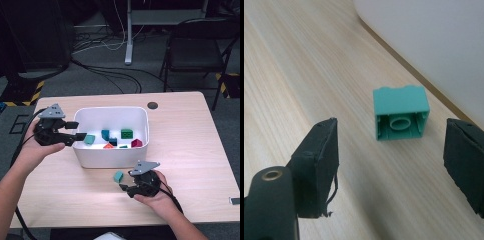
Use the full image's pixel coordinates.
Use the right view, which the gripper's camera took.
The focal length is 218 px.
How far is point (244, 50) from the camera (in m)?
0.210
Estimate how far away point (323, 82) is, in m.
0.182
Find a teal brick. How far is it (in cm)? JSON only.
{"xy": [400, 113], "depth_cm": 12.4}
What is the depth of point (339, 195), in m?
0.130
